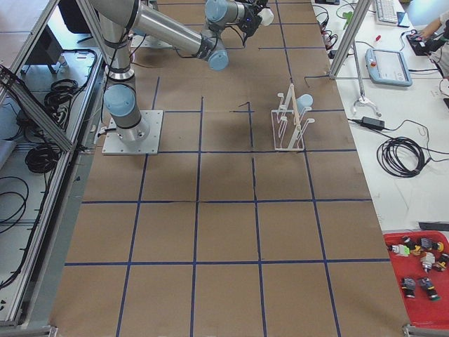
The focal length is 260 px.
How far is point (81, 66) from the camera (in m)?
2.436
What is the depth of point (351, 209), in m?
1.036
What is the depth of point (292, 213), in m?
1.032
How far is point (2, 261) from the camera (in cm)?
157.5
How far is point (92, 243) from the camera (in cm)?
98.2
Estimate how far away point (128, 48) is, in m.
0.992
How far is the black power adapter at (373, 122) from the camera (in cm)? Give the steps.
Edge pixels: (362, 119), (384, 125)
Physical size ~ 11.2 cm
Apparent size = sqrt((384 - 362)**2 + (125 - 119)**2) = 23 px
Depth = focal length * physical size / apparent size = 260 * 11.2 / 23 = 126.6 cm
